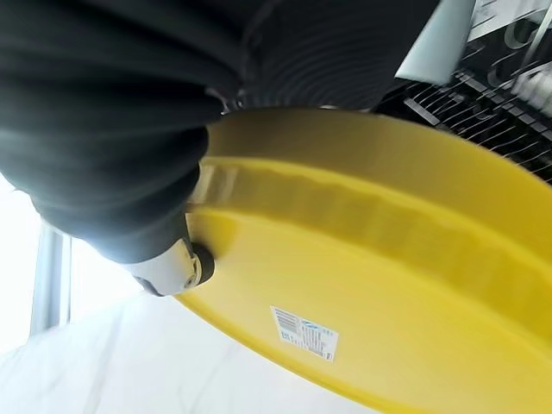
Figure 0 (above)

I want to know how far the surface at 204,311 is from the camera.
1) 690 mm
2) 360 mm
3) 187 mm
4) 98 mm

3)

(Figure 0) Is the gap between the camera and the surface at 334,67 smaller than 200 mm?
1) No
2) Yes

2)

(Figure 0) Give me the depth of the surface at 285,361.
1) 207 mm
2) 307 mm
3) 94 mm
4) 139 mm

1)

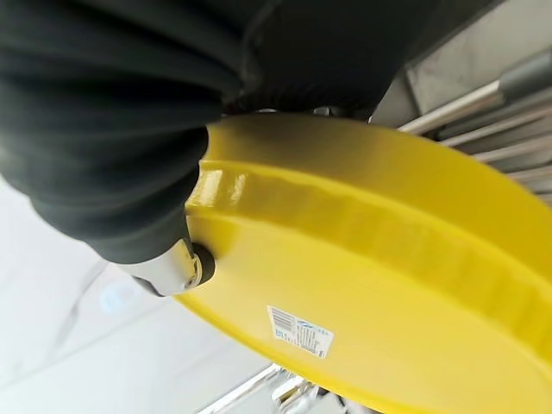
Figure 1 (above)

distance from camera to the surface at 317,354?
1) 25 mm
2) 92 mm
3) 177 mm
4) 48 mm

3)

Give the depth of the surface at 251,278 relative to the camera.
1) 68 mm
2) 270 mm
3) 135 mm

3)

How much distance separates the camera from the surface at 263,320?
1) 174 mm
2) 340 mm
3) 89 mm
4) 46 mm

1)

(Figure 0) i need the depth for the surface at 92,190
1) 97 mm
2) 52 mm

2)

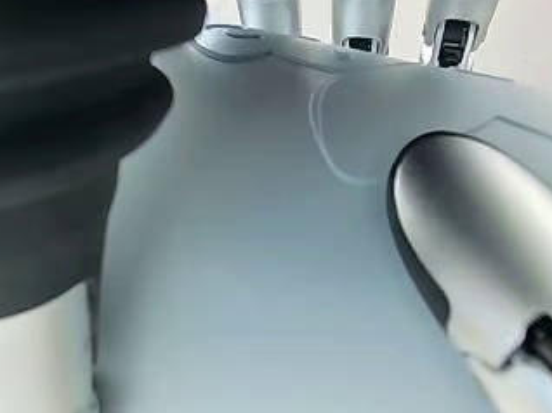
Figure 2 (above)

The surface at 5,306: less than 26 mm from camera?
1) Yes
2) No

2)

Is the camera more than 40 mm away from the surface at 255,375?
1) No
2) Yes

2)

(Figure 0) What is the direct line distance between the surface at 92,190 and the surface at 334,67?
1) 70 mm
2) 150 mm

1)

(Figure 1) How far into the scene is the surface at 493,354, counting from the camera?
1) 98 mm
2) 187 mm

1)

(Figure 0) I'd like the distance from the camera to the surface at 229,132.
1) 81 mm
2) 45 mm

1)

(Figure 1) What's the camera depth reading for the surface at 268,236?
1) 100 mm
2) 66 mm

1)

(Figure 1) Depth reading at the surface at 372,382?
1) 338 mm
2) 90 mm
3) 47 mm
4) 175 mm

4)

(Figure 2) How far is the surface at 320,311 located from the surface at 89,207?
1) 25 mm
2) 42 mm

2)

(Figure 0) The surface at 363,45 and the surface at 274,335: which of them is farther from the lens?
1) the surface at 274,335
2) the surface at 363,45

1)

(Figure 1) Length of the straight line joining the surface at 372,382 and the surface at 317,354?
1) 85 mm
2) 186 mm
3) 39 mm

3)

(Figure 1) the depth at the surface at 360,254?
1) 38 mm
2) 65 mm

2)

